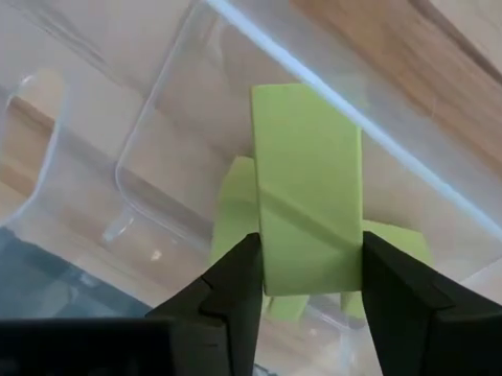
The left/right displacement of the green block near <305, 136> relative to the tool tip is 0.3 centimeters to the left.
Relative to the camera, the green block near <305, 136> sits at a depth of 9.1 centimeters.
